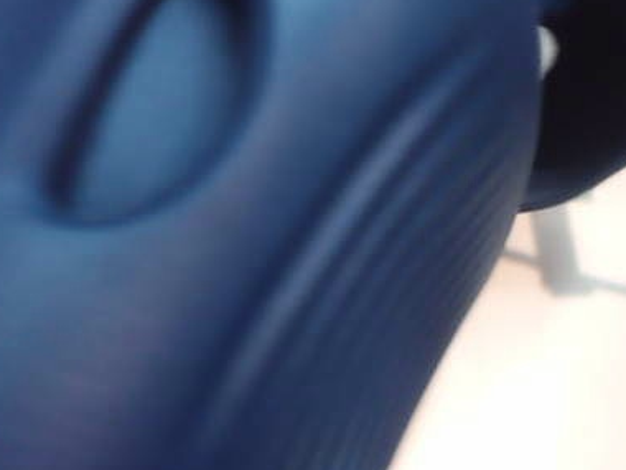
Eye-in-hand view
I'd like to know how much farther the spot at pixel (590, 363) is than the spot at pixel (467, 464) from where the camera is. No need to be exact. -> 3 centimetres
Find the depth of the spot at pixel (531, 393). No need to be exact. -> 24 centimetres
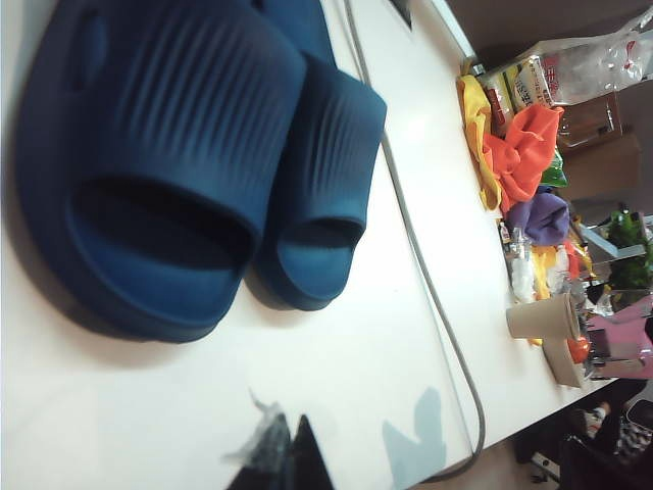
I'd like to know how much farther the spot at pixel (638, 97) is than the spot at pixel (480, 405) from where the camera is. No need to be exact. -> 47 centimetres
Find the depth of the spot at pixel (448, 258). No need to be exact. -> 61 centimetres
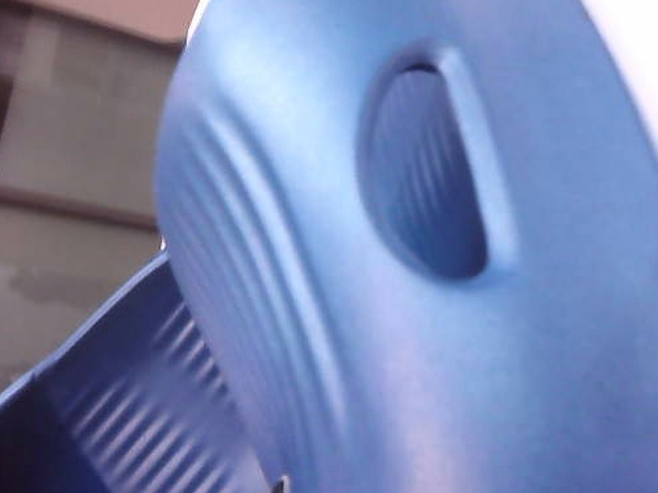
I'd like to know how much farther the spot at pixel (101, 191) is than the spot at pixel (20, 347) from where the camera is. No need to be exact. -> 35 centimetres
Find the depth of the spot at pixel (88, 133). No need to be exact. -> 265 centimetres
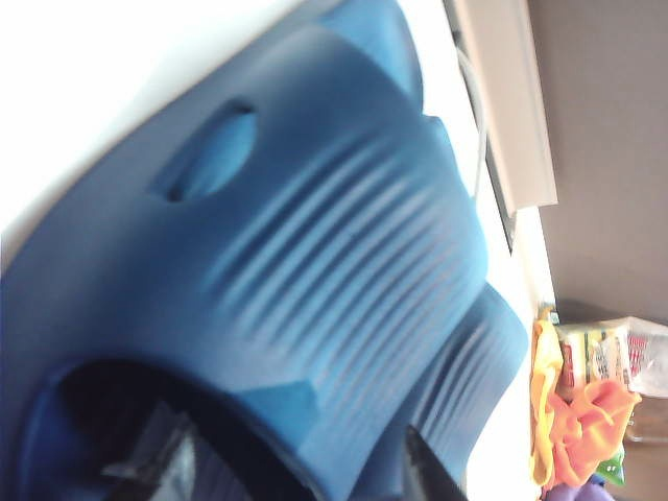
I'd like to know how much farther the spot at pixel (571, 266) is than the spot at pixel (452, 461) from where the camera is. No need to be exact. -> 56 centimetres
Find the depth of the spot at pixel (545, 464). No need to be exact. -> 69 centimetres
